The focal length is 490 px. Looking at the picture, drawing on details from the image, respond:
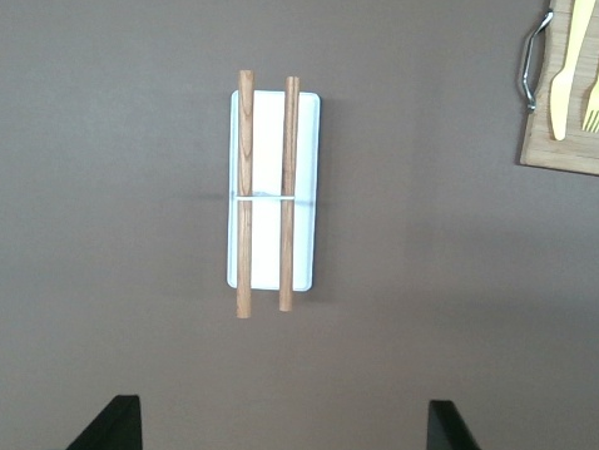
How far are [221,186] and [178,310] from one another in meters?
0.168

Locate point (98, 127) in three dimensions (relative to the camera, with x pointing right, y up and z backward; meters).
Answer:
(-0.245, 0.119, -0.604)

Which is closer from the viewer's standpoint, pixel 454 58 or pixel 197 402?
pixel 454 58

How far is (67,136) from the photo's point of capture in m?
0.607

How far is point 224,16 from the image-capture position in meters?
0.585

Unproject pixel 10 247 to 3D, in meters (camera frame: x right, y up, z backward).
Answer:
(-0.366, -0.029, -0.624)

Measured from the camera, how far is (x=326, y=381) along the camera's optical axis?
24.53 inches

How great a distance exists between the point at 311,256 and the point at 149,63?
11.93 inches

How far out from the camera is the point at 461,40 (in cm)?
57.6

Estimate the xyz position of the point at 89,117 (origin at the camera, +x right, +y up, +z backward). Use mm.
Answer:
(-255, 131, -604)

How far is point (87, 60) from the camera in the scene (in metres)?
0.597

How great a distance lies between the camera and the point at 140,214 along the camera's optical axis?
0.613 metres

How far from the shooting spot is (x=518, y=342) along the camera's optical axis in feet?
1.990

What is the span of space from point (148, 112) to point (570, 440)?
0.687 meters

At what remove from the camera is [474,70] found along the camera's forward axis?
578 millimetres

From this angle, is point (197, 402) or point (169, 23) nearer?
point (169, 23)

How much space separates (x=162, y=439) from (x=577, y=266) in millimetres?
583

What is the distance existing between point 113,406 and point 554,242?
0.585m

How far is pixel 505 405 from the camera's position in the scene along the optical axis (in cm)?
61.5

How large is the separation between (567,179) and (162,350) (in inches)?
21.77
